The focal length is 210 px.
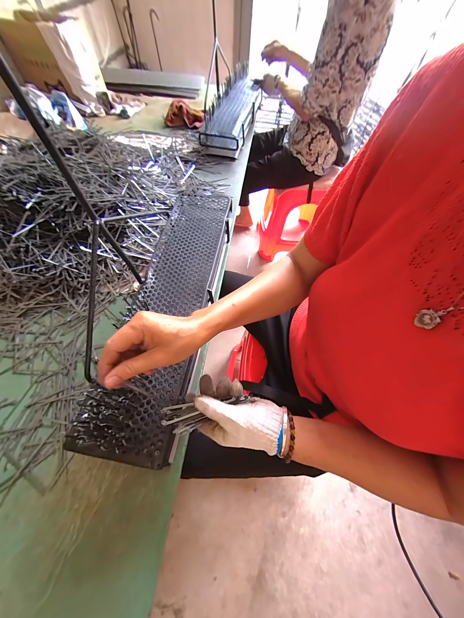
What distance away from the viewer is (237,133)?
0.792 meters

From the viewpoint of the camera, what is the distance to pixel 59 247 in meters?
0.533

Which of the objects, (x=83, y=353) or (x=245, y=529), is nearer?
(x=83, y=353)

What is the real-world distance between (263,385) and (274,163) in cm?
98.2

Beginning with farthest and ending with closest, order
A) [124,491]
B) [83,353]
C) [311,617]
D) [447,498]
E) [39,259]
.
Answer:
1. [311,617]
2. [39,259]
3. [83,353]
4. [124,491]
5. [447,498]

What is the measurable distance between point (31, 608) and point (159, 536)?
0.576 feet

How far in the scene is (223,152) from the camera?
0.842 metres

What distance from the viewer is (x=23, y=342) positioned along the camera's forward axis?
465 millimetres

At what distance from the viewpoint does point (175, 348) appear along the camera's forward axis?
0.244 metres

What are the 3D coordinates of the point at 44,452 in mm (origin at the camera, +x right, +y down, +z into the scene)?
(-325, 248, 367)

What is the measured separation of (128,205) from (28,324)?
0.383 metres

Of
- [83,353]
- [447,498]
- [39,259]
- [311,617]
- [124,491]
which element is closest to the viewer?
[447,498]

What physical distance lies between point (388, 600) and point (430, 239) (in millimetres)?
1195

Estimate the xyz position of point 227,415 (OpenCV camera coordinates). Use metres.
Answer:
(-0.005, 0.142, 0.283)

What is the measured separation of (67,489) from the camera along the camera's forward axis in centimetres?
34.4

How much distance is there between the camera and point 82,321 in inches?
19.27

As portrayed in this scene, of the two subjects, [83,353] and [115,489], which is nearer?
[115,489]

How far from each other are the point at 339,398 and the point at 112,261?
573mm

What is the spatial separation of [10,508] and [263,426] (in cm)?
42.6

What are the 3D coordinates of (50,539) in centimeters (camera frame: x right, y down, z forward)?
(-27.2, 34.4, 31.7)

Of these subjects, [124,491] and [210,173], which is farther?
[210,173]

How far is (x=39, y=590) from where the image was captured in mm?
292

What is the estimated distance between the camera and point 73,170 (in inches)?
22.76
